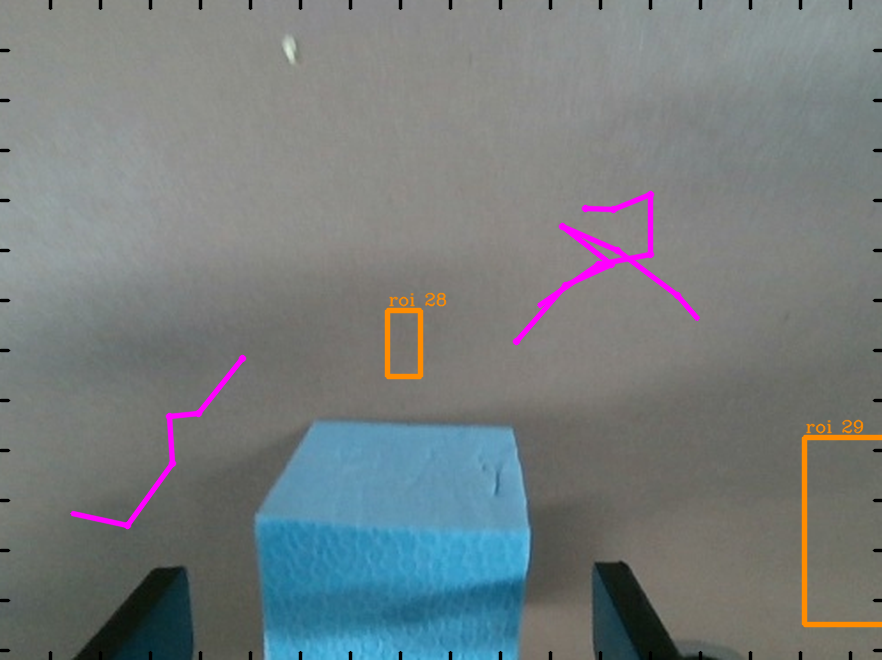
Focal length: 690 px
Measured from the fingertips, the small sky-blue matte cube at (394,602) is 2 centimetres away.
